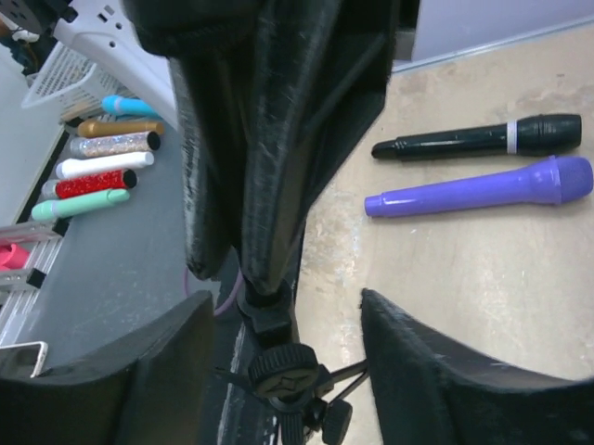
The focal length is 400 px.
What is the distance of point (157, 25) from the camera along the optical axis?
0.077 m

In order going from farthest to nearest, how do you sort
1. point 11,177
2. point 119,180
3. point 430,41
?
point 11,177, point 119,180, point 430,41

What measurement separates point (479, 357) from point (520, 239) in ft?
1.294

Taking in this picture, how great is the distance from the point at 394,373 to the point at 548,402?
0.058 m

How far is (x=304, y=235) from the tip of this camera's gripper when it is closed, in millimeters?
397

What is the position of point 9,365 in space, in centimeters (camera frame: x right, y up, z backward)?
(-45.1, -22.5, -61.7)

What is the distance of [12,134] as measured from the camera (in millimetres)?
2512

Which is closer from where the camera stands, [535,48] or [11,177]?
[535,48]

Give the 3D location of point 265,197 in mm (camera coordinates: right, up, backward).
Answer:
(-7, 6, -92)

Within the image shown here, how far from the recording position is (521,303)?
1.288 ft

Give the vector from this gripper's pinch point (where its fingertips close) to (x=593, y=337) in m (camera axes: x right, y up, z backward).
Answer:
(0.266, -0.074, -0.207)

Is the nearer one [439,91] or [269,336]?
[269,336]

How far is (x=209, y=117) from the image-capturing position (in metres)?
0.089

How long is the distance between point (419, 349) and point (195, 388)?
0.063 m

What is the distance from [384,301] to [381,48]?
0.251ft

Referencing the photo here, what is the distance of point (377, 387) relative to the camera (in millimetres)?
118

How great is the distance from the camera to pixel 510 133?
0.456 meters

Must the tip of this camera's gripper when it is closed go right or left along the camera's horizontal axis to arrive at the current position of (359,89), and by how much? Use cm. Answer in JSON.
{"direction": "right", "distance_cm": 2.4}

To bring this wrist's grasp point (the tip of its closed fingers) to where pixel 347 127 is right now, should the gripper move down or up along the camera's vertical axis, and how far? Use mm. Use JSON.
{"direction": "up", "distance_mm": 58}

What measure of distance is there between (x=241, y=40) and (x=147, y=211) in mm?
669

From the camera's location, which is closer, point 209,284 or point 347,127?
point 347,127

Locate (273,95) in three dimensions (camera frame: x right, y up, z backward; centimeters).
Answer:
(-0.5, 2.7, -8.7)

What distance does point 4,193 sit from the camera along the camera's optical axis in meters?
2.390

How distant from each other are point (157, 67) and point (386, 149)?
298 millimetres

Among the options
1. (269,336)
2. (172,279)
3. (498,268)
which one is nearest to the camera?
(269,336)

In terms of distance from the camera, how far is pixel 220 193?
9.7 centimetres

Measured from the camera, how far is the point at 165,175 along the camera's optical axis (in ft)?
2.419
